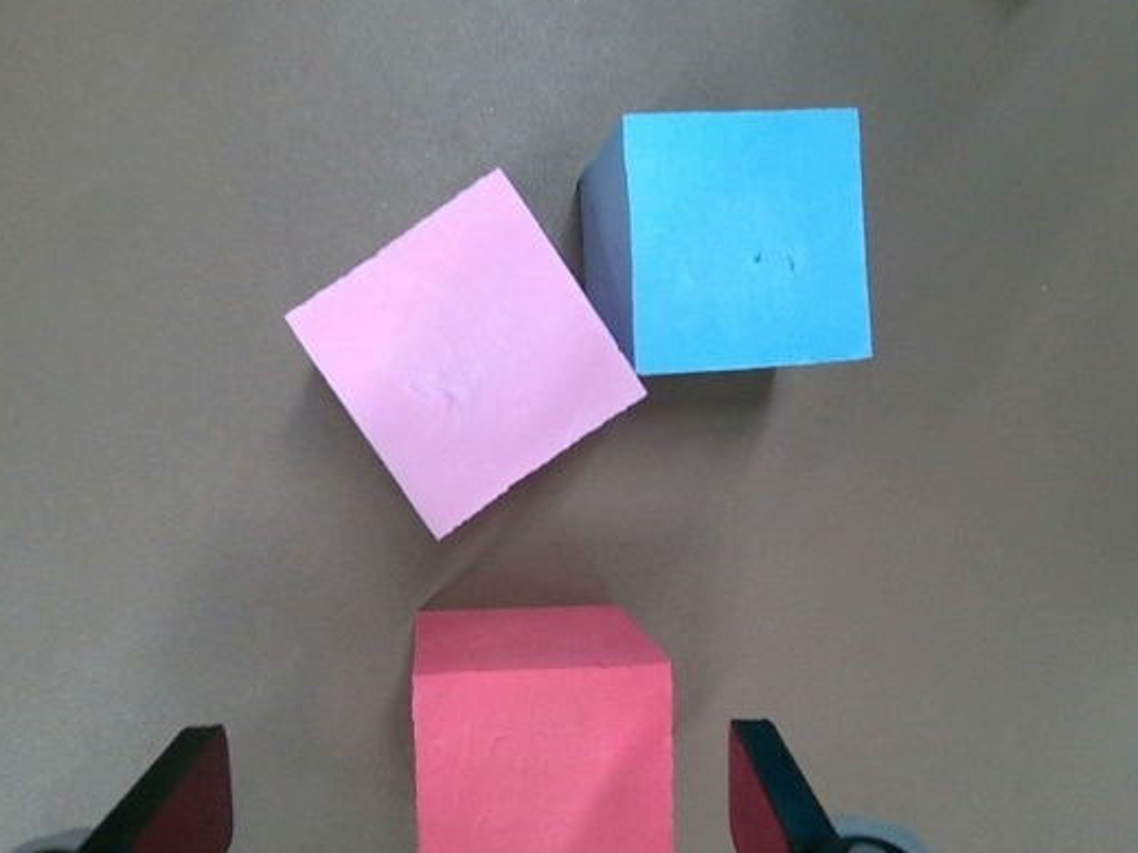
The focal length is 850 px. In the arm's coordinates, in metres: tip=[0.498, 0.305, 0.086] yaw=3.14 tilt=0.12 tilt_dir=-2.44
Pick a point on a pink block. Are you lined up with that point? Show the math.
Pink block: at (542, 707)
Where the gripper would land: (474, 675)
Error right in the picture: about 0.016 m
Error up in the picture: about -0.009 m
Picture right, in the arm's axes = (cos(yaw), sin(yaw)) = (cos(3.14), sin(3.14)) = (-1.000, 0.002)
Picture up, in the arm's axes = (-sin(yaw), cos(yaw)) = (-0.002, -1.000)
Move = error right * picture right + error up * picture up = 0.016 * (-1.000, 0.002) + (-0.009) * (-0.002, -1.000) = (-0.016, 0.009) m
New position = tip + move = (0.498, 0.305) + (-0.016, 0.009) = (0.482, 0.314) m
Distance to move = sqrt((-0.016)^2 + 0.009^2) = 0.018 m
Lined up (within 0.02 m)? 0.018 < 0.02, so yes
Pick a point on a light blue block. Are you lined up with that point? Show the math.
Light blue block: at (722, 215)
Where the gripper would land: (474, 675)
Error right in the picture: about 0.060 m
Error up in the picture: about 0.107 m
Picture right, in the arm's axes = (cos(yaw), sin(yaw)) = (cos(3.14), sin(3.14)) = (-1.000, 0.002)
Picture up, in the arm's axes = (-sin(yaw), cos(yaw)) = (-0.002, -1.000)
Move = error right * picture right + error up * picture up = 0.060 * (-1.000, 0.002) + 0.107 * (-0.002, -1.000) = (-0.060, -0.107) m
New position = tip + move = (0.498, 0.305) + (-0.060, -0.107) = (0.438, 0.198) m
Distance to move = sqrt((-0.060)^2 + (-0.107)^2) = 0.123 m
Lined up (within 0.02 m)? 0.123 >= 0.02, so no
